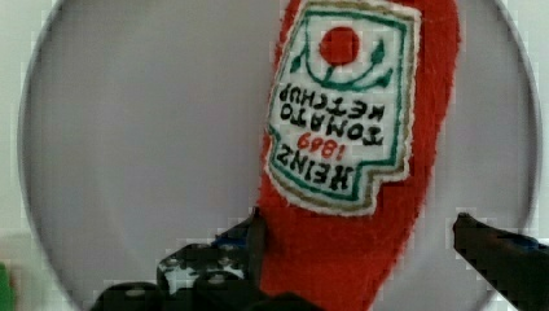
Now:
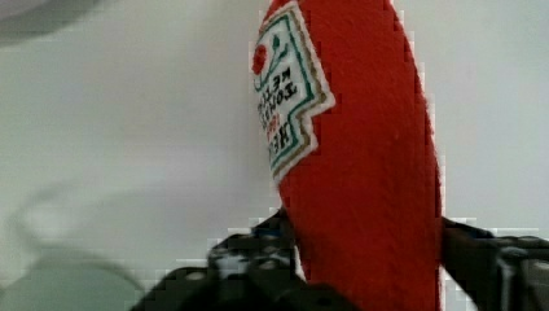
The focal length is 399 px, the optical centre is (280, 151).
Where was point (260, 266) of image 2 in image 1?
on the gripper
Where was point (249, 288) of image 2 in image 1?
on the gripper
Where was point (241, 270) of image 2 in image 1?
on the gripper
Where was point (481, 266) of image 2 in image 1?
on the gripper
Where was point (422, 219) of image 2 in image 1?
moved
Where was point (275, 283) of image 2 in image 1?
on the gripper
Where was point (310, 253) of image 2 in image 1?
moved
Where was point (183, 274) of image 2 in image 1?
on the gripper
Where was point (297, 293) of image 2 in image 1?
on the gripper
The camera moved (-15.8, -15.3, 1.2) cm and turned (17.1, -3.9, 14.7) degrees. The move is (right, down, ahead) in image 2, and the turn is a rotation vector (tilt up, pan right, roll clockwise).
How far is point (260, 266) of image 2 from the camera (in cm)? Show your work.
Match in image 1: it moves with the camera, so can't triangulate
Estimated depth ≈ 10.8 cm
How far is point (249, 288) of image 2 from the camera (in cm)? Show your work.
Match in image 1: it moves with the camera, so can't triangulate
Estimated depth ≈ 10.4 cm
